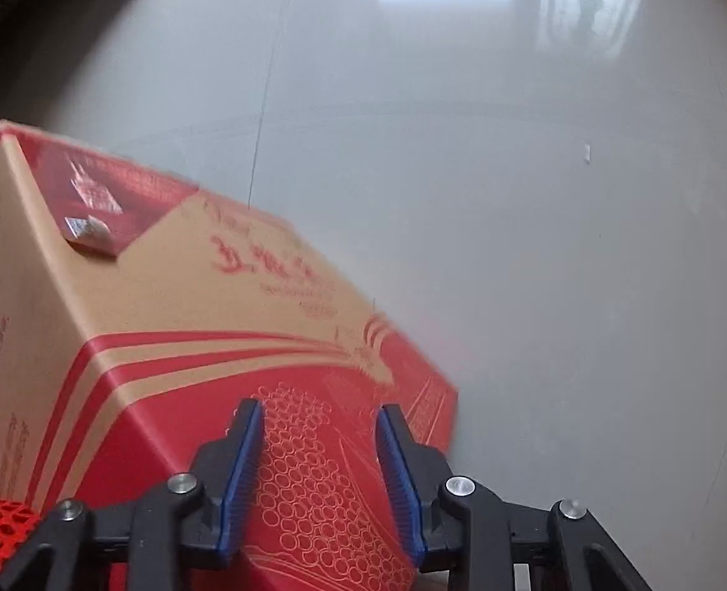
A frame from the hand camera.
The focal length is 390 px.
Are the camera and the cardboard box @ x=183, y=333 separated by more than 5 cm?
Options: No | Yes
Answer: Yes
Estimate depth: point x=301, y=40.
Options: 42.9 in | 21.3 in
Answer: 21.3 in
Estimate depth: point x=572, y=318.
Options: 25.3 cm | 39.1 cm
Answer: 39.1 cm
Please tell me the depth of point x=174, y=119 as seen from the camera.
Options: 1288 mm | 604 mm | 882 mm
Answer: 604 mm
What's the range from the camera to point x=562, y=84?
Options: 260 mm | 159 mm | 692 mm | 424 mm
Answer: 424 mm
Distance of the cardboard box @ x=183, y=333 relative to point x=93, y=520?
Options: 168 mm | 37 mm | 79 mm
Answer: 79 mm
